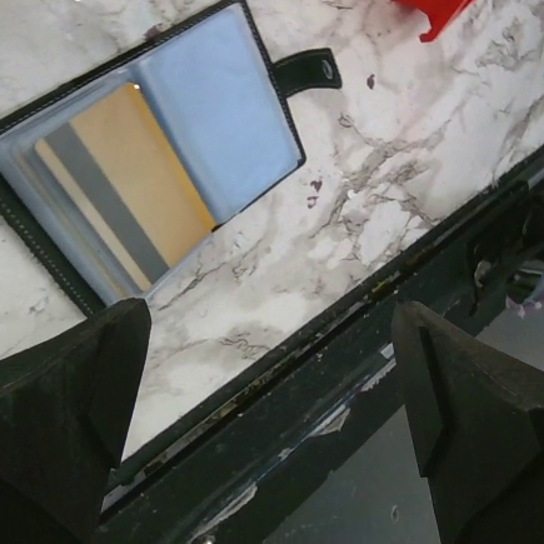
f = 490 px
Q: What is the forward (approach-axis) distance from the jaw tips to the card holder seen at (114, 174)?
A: Around 8.7 cm to go.
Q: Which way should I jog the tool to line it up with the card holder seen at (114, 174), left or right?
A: I'm going with left.
